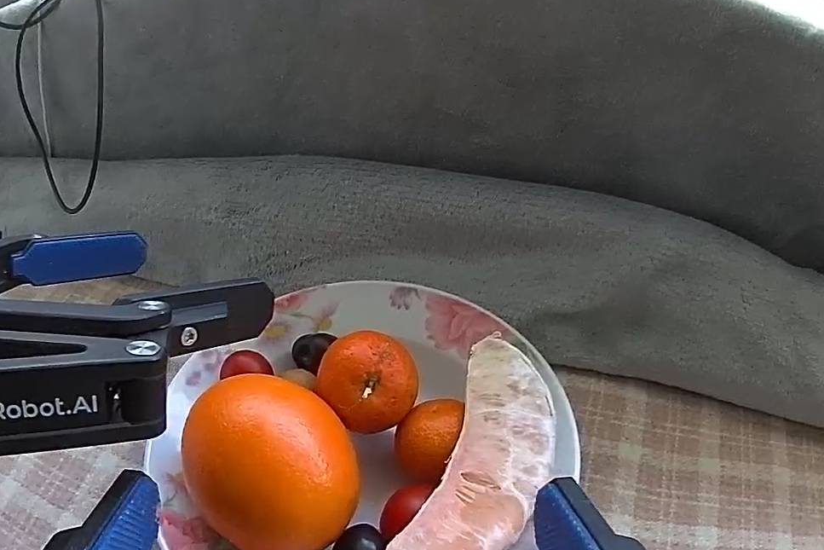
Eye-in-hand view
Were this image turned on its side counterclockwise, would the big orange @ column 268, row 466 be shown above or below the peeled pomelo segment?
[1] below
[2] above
[1]

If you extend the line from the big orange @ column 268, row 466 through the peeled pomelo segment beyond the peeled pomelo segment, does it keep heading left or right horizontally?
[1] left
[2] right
[2]

